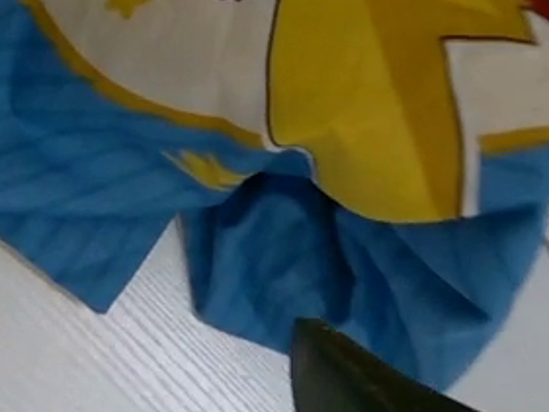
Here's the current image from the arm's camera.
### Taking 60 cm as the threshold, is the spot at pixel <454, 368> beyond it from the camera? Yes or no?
No.

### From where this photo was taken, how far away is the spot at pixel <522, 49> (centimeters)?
22.5 cm.

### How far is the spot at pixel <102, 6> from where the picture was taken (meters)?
0.222 m.

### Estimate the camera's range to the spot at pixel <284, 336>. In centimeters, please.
29.8 cm.

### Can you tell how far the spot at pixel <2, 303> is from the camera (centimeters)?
25.9 cm.

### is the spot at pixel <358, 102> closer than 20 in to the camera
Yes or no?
Yes.

